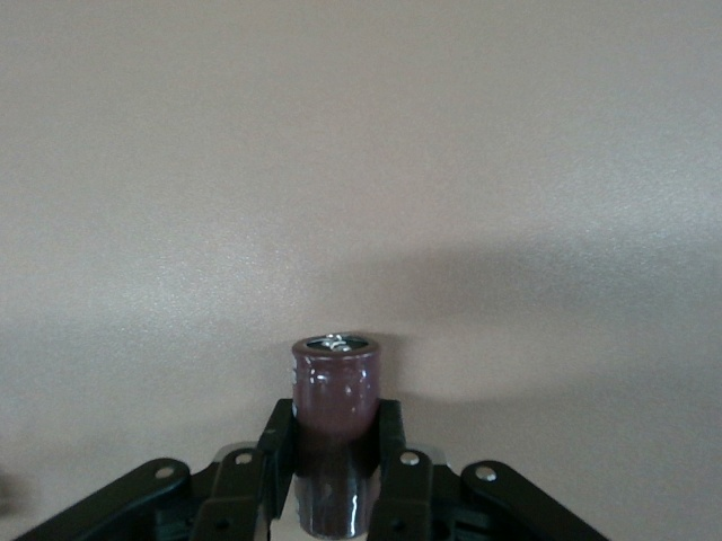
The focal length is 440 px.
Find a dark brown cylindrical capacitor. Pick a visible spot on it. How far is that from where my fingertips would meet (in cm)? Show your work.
Where the fingertips would meet: pixel (337, 440), depth ~ 16.4 cm
Dark brown cylindrical capacitor: pixel (336, 369), depth ~ 12.9 cm
Forward = object depth - fingertip depth = 12.9 - 16.4 = -3.5 cm
Right of the fingertips ~ 0.2 cm
Down from the fingertips ~ -3.5 cm
Distance = sqrt(forward**2 + right**2 + down**2) = sqrt((-3.5)**2 + 0.2**2 + (-3.5)**2) = 5.0 cm
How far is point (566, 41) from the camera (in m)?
0.167
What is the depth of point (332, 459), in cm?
13.0
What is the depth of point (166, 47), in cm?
17.7
